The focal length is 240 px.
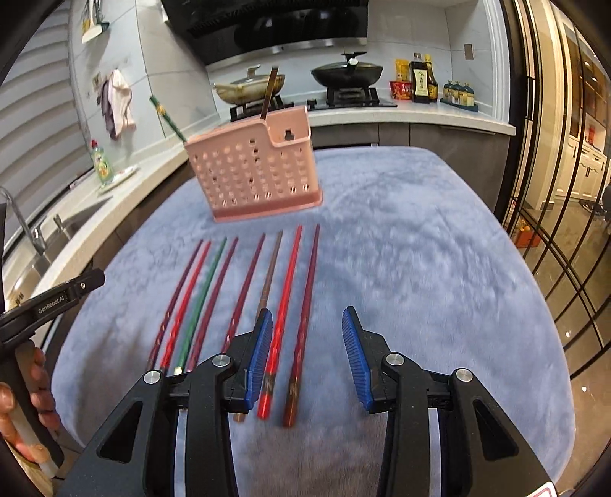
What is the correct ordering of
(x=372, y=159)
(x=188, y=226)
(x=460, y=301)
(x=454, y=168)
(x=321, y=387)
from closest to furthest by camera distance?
(x=321, y=387)
(x=460, y=301)
(x=188, y=226)
(x=372, y=159)
(x=454, y=168)

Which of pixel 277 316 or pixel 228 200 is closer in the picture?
pixel 277 316

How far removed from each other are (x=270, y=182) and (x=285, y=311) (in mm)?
193

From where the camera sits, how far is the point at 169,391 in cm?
6.3

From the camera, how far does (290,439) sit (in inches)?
5.29

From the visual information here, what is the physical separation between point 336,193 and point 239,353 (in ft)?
1.097

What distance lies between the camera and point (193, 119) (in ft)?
3.090

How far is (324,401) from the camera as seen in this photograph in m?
0.154

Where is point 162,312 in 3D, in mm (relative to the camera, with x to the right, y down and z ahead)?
(-179, 69, 248)

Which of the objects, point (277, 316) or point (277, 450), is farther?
point (277, 316)

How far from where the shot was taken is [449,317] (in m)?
0.182

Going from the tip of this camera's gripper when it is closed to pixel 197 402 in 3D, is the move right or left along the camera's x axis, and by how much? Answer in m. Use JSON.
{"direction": "left", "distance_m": 0.034}

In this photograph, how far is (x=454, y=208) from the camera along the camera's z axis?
0.300m

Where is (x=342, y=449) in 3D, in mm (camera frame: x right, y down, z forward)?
(25, 134, 123)

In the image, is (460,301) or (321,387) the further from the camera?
(460,301)

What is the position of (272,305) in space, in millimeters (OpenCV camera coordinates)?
(-34, 48, 231)

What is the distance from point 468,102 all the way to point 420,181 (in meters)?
0.937

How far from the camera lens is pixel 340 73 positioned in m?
0.732

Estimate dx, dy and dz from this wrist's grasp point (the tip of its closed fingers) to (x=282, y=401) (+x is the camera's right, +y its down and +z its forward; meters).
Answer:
(-0.020, 0.075, 0.030)

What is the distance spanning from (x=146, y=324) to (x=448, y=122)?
3.334ft

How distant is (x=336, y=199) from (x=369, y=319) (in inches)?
8.50

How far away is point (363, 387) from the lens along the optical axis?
72 millimetres

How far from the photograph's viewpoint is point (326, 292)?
0.232 metres

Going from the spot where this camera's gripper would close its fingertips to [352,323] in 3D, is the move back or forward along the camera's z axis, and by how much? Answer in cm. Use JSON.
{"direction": "back", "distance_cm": 2.5}

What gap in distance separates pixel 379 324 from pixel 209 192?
1.021 feet

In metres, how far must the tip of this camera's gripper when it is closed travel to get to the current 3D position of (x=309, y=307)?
0.092

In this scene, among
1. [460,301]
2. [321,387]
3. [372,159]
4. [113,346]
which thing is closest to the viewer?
[321,387]
